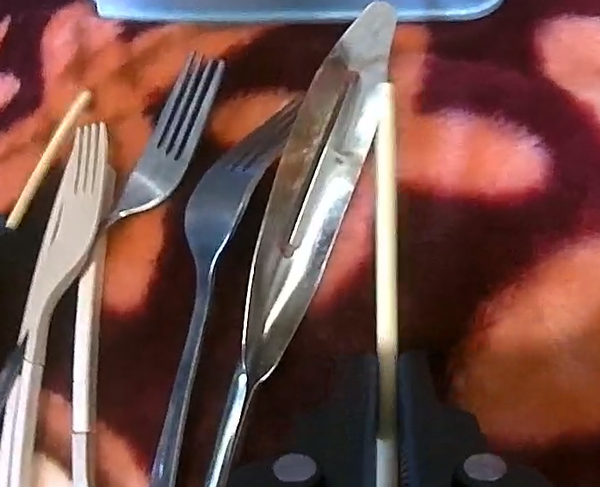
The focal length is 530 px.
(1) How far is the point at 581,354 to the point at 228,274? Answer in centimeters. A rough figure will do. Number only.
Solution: 9
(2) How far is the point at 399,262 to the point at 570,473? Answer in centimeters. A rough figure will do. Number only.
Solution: 7
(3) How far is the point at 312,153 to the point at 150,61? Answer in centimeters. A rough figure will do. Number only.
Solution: 9
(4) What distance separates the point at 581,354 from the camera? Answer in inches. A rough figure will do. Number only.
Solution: 4
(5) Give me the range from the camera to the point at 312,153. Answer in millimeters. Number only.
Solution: 145
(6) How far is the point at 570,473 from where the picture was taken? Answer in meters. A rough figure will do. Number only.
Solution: 0.10
